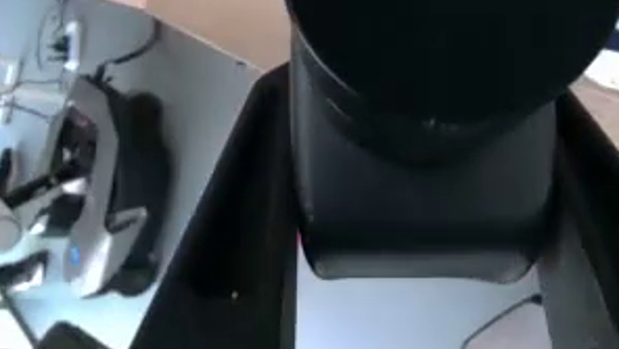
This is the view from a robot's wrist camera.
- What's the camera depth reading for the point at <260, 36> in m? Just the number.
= 0.68
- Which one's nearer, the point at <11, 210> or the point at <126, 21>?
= point at <11, 210>
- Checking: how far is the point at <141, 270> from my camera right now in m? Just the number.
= 2.15
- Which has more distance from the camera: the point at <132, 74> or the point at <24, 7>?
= point at <24, 7>
